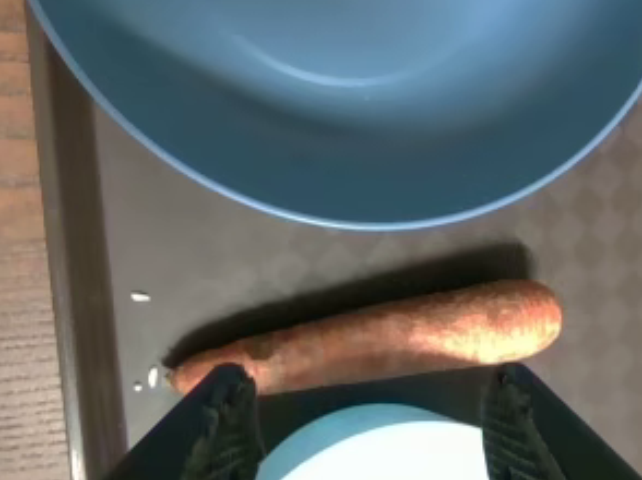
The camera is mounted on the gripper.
**Question:** With fingers that open to 10 millimetres, is the carrot narrow enough for the gripper to close around it?
**Answer:** No

**Question:** Which way does the carrot need to move, left or right, to be horizontally centred in the photo?
**Answer:** Left

